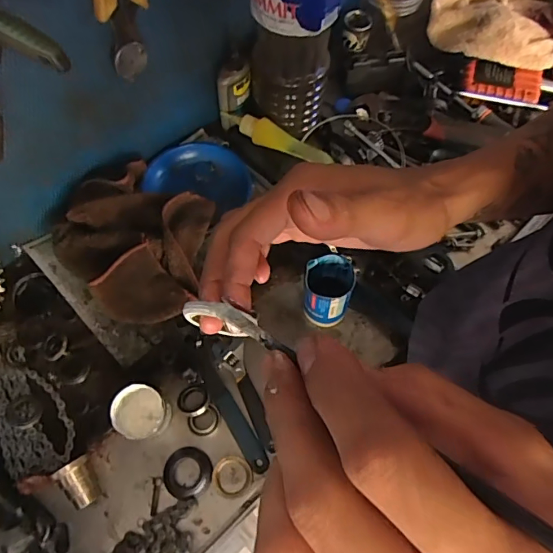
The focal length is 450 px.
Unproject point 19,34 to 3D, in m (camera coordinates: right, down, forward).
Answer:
(-0.177, -0.167, 0.311)

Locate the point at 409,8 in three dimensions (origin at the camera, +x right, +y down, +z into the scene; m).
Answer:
(0.196, -0.394, 0.663)

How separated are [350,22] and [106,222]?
477 mm

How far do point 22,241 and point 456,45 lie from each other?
66.3cm

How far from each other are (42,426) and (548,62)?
0.826 m

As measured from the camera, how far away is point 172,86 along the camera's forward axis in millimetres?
575

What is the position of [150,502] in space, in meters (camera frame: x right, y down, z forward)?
(-0.131, 0.234, 0.467)

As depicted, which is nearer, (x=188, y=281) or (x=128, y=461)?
(x=128, y=461)

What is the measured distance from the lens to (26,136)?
48.2 centimetres

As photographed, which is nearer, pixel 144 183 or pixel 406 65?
pixel 144 183

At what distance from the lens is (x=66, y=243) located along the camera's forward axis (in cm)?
52.4

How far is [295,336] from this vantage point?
0.536m

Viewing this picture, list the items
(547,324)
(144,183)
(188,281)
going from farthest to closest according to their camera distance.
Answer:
(144,183)
(188,281)
(547,324)

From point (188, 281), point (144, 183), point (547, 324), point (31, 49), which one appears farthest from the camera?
point (144, 183)

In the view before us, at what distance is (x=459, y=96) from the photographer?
64.7cm

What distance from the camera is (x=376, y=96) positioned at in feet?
2.188

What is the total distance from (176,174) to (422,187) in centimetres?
43.9

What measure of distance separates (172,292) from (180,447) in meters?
0.173

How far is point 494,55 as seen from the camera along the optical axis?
0.656 meters

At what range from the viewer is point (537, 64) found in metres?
0.660

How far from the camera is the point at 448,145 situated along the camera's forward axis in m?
0.639

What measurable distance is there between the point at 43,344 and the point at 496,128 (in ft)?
2.171
